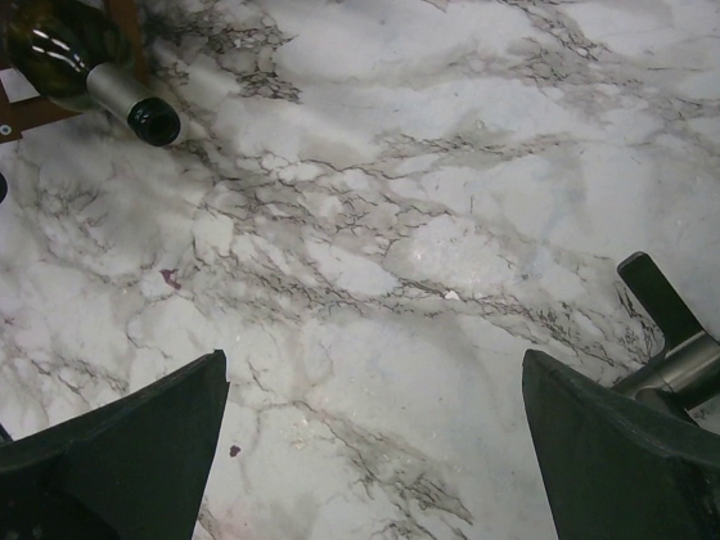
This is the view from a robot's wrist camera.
Operator: In the camera image, if the gripper moves a little to the left, is it moving toward or away from the bottle at (63, 44)?
Robot: Toward
Operator: Nudging the bottle at (63, 44) sideways with fingers on its right side in the camera's view: toward the gripper or away from the gripper?
Robot: Away from the gripper
